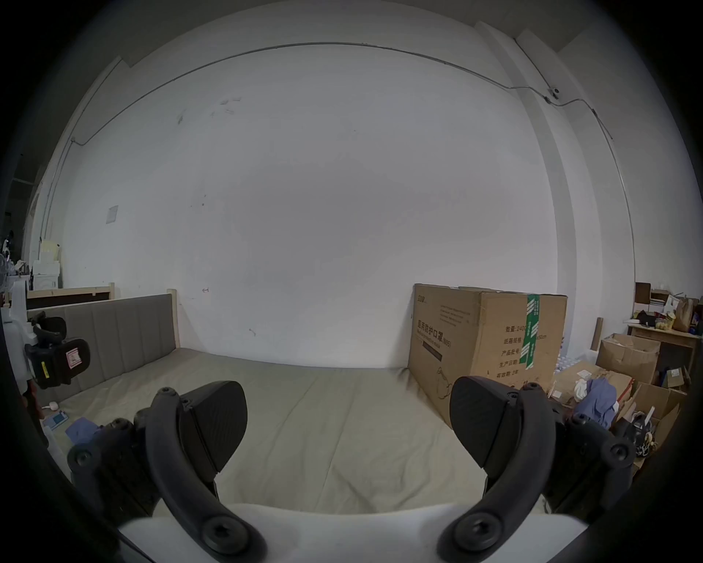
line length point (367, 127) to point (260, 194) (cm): 80.0
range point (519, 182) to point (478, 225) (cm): 67.1
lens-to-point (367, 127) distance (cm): 110.7
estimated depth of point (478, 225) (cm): 116.3
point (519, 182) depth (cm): 117.8
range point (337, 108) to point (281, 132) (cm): 41.4
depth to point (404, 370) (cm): 108.5
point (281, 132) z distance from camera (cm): 107.0
